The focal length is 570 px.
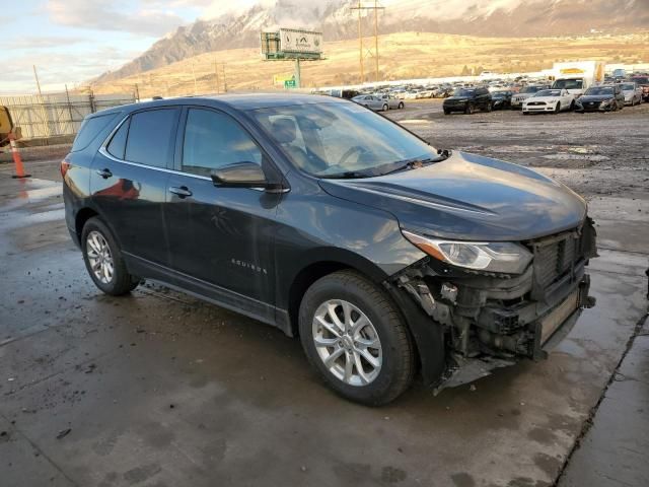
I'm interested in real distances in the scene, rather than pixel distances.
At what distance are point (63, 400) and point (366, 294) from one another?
2.08 m

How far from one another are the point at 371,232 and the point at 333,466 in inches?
47.8

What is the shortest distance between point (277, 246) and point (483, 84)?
7307cm

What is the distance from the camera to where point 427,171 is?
374 cm

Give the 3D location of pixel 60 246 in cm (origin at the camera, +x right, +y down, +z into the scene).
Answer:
(-345, 3, 741)

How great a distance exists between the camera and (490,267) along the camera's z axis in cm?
285

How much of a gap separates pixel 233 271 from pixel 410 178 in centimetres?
133

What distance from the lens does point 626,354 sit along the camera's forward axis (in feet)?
12.6

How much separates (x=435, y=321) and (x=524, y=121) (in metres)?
26.4

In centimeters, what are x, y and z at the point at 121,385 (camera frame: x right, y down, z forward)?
(-134, 93, 374)

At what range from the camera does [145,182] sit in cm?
441

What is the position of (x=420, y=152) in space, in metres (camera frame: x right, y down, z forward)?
(0.73, -0.69, 4.31)

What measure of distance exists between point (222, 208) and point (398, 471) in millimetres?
1969

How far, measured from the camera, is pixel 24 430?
3.29 m

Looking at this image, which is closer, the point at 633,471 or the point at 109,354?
the point at 633,471

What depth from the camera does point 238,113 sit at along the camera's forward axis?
3.87m

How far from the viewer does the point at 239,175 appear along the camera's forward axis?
3510 mm

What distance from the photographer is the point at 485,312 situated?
2.88m

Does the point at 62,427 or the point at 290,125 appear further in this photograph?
the point at 290,125

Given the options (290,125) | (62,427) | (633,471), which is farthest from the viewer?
(290,125)

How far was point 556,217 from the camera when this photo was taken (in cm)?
320

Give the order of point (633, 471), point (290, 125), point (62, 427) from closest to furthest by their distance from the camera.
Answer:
1. point (633, 471)
2. point (62, 427)
3. point (290, 125)

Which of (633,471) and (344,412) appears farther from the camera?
(344,412)
